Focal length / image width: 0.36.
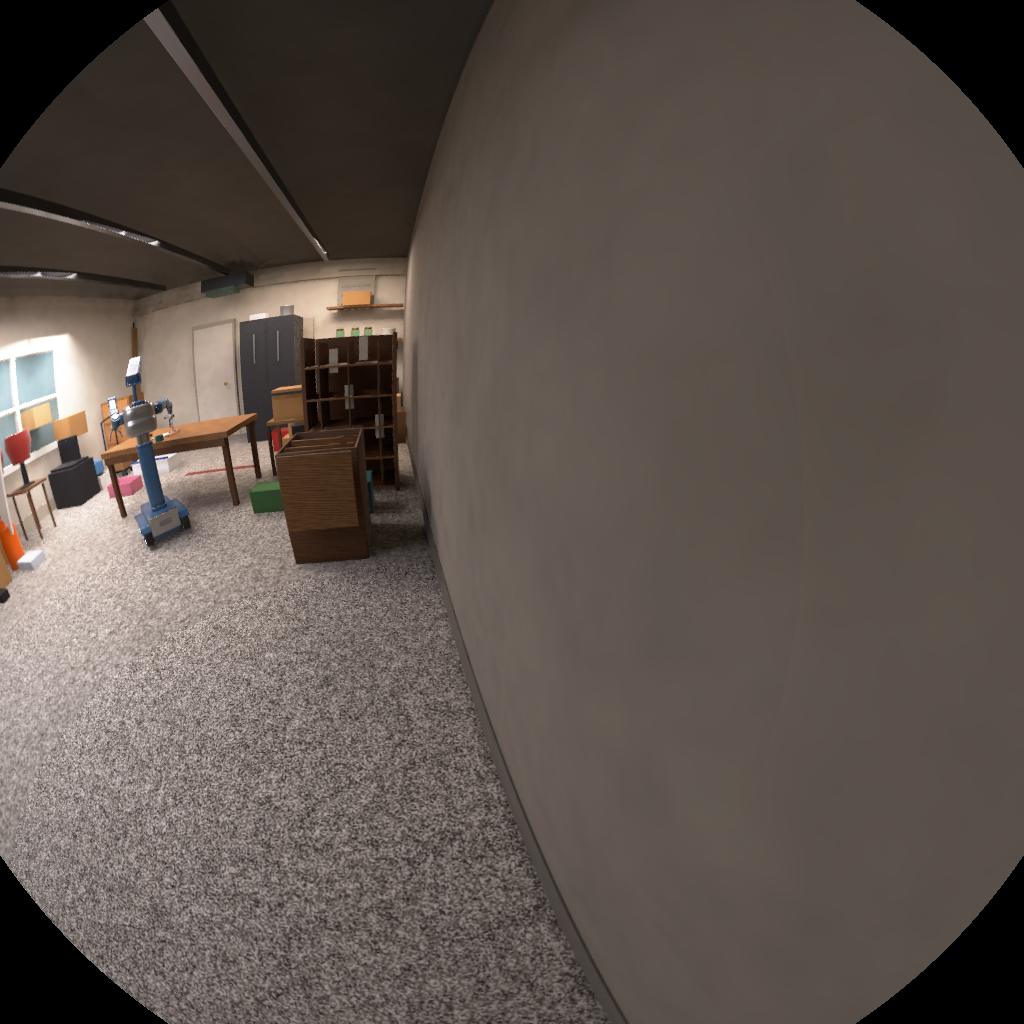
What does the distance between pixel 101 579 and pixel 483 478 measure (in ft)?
11.124

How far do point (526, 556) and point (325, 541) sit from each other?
6.718ft

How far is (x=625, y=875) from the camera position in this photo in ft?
1.202

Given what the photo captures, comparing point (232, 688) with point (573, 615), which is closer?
point (573, 615)

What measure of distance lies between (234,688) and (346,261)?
7.000 m

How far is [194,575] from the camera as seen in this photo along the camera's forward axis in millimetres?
1980

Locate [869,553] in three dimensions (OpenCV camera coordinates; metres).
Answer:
(0.206, 0.024, 0.143)

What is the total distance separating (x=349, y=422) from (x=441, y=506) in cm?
216.8

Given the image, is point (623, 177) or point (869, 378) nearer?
point (869, 378)

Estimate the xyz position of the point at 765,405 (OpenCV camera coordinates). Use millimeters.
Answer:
(177, -74, 210)

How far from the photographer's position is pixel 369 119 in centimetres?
139.5

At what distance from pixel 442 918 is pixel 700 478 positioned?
1.353 meters

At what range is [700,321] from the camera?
0.252 m

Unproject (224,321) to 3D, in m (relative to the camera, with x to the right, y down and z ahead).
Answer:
(-5.402, -3.579, 4.852)

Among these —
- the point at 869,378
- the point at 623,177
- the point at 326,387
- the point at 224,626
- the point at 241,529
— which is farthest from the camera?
the point at 326,387

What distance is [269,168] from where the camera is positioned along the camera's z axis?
1.528m

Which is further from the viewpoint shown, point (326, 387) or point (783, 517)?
point (326, 387)

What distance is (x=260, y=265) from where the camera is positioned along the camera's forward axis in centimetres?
453.9

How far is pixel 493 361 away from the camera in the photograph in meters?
0.820

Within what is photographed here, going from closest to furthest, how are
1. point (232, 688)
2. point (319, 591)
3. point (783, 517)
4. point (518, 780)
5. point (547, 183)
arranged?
point (783, 517) < point (547, 183) < point (518, 780) < point (232, 688) < point (319, 591)

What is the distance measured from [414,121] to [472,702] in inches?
143.40

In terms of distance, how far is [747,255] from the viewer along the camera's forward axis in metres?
0.189

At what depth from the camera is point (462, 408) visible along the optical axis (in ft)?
3.933
